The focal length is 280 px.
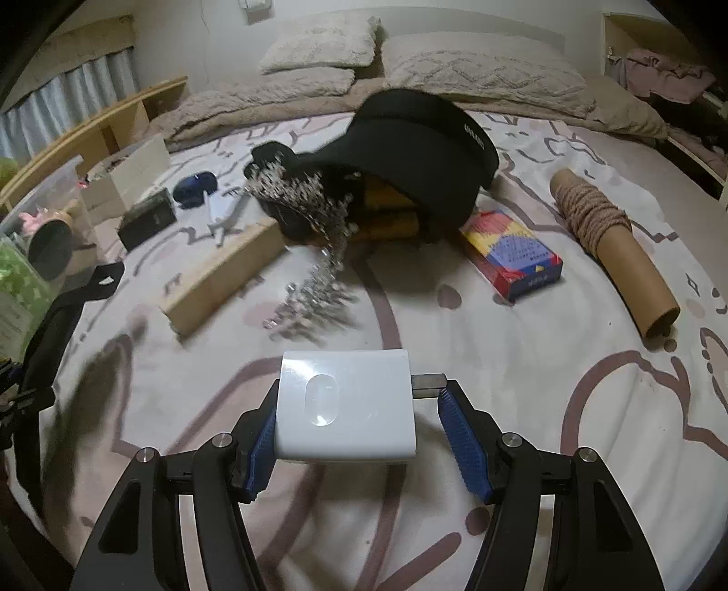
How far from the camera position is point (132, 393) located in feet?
0.513

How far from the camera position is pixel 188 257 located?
26.3 cm

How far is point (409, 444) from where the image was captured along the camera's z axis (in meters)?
0.088

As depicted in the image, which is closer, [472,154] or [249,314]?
[249,314]

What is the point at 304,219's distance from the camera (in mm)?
242

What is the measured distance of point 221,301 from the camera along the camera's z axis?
0.205m

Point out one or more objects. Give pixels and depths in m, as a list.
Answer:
- white charger [346, 405]: 0.097 m

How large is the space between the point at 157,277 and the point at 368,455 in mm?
302

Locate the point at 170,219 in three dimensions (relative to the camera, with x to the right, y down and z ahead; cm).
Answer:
(-30.4, -14.3, 34.0)

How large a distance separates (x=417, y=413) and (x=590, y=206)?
234 millimetres

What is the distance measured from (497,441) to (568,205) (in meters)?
0.254

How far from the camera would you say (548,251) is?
0.593 ft

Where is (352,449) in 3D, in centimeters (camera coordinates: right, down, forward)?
(-0.5, 4.6, 8.6)

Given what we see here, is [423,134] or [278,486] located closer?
[278,486]

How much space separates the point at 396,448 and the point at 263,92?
3.079ft

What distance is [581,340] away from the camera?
14.6 centimetres

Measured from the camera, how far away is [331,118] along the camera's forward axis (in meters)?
0.542

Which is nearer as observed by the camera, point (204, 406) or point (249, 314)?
point (204, 406)
